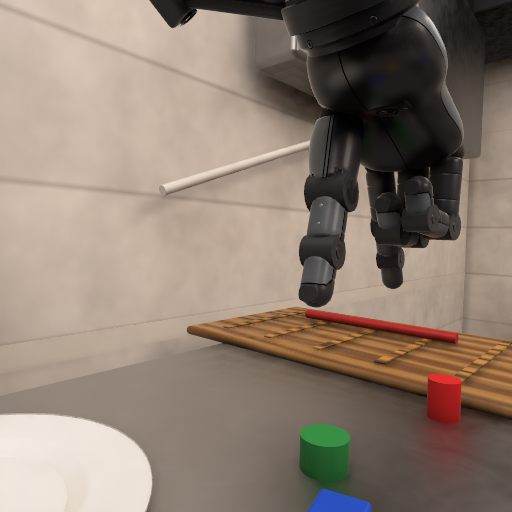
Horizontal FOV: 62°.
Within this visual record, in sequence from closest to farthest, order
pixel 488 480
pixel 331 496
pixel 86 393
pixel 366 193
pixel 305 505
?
pixel 331 496, pixel 305 505, pixel 488 480, pixel 86 393, pixel 366 193

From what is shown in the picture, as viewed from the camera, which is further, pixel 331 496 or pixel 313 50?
pixel 331 496

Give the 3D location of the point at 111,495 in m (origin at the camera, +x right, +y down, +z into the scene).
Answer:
(-0.105, 0.173, 0.305)

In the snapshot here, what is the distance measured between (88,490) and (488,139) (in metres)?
2.996

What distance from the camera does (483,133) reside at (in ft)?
8.838

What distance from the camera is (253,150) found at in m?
1.224

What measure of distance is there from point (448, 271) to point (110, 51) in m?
2.276

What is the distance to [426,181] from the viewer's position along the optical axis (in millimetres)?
227

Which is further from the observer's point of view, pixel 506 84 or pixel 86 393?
pixel 506 84

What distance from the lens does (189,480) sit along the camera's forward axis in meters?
0.354

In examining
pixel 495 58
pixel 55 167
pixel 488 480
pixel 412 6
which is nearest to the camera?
pixel 412 6

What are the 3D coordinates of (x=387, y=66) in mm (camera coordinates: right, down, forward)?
(59, -86, 191)

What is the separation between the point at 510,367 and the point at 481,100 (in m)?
2.013

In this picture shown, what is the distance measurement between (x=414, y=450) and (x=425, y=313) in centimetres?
203.8

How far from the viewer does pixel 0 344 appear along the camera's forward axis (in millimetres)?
757

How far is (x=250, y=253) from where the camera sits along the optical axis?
123.5 centimetres

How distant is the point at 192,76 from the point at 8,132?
46.8cm

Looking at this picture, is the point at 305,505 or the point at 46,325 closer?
the point at 305,505

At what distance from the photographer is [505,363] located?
0.651 m

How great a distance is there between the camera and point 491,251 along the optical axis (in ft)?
8.781

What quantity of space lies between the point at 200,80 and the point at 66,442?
0.919m

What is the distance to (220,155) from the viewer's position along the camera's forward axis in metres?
1.129

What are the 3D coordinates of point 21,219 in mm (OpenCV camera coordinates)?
(-430, -67, 773)
